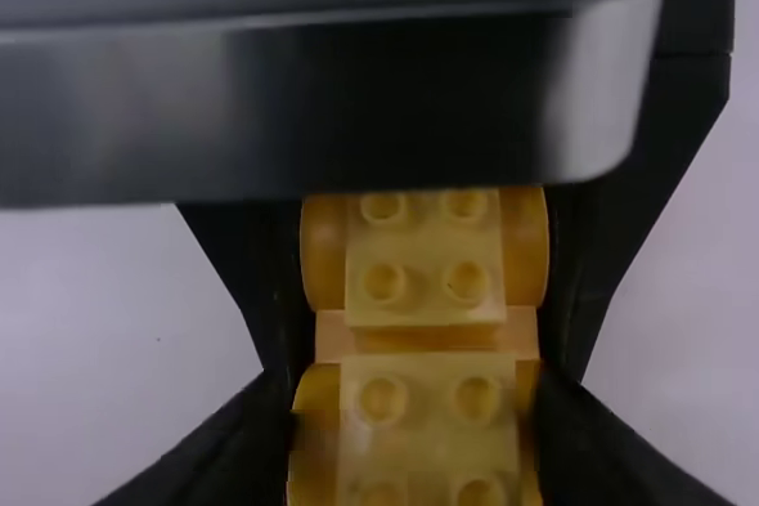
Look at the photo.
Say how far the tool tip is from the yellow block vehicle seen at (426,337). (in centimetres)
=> roughly 1.1 centimetres
